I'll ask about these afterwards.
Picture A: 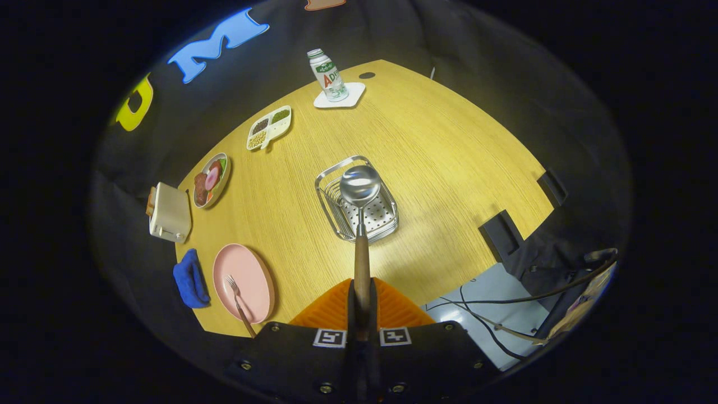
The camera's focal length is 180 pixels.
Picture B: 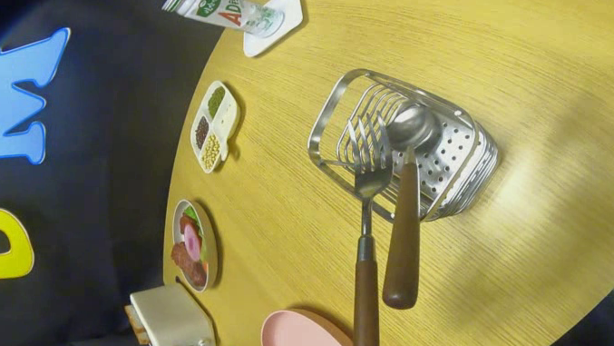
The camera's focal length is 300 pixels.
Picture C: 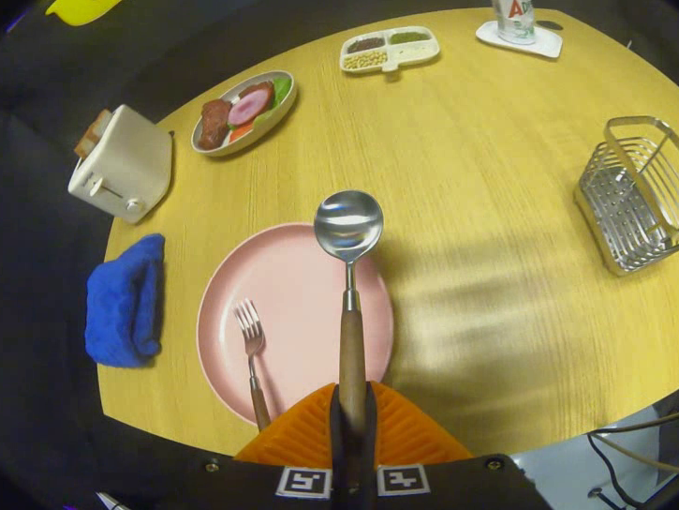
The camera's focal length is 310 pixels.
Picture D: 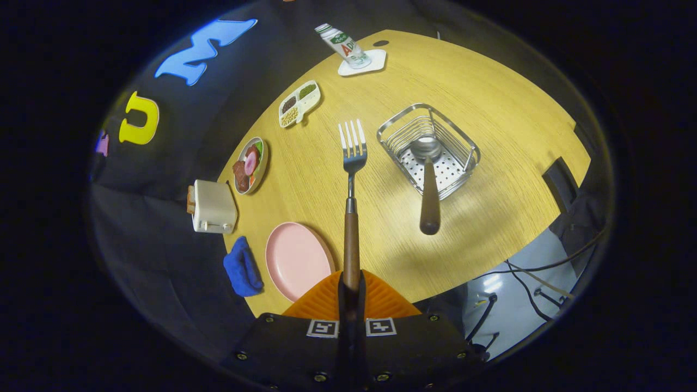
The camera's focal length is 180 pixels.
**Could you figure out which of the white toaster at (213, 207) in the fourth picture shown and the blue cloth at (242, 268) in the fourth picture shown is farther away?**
The farther one is the white toaster.

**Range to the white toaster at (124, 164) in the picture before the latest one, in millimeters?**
Somewhere near 353 millimeters.

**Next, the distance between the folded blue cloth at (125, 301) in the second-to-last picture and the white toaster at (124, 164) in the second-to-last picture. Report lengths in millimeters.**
Straight line: 235 millimeters.

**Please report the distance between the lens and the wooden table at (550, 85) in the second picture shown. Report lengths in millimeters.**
It's about 166 millimeters away.

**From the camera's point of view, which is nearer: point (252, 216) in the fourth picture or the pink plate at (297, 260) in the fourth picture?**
That would be the pink plate at (297, 260) in the fourth picture.

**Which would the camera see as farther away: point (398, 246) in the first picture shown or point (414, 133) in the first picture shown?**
Point (414, 133) in the first picture shown is the farther one.

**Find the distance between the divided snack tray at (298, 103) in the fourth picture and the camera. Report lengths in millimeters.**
About 427 millimeters from the camera.

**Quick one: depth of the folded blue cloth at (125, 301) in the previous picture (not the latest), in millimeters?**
Looks like 286 millimeters.

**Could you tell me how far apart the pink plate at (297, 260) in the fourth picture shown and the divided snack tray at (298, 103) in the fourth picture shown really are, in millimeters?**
roughly 478 millimeters

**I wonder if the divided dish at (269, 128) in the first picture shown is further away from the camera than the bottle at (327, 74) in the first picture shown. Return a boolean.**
True

